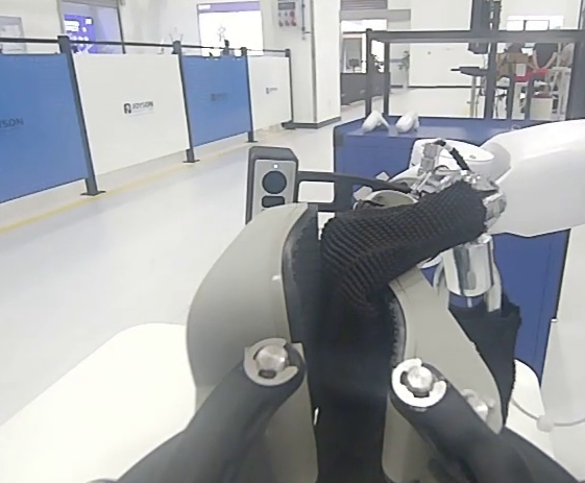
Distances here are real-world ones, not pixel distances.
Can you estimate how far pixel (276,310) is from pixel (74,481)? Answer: The straight-line distance between pixel (74,481) and pixel (276,310) is 0.49 meters.
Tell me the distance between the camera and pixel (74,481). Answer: Along the camera's viewing axis, pixel (74,481) is 0.49 meters out.
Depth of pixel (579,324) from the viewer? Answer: Relative to the camera, pixel (579,324) sits at a depth of 1.92 meters.
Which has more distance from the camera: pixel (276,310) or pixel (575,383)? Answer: Given pixel (575,383) and pixel (276,310), the farther one from the lens is pixel (575,383).
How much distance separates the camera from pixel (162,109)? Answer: From the lens, pixel (162,109) is about 4.54 meters away.
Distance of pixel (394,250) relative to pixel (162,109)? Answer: Pixel (162,109) and pixel (394,250) sit about 4.72 meters from each other.
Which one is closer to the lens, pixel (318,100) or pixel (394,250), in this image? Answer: From the camera's viewpoint, the closer of pixel (318,100) and pixel (394,250) is pixel (394,250).
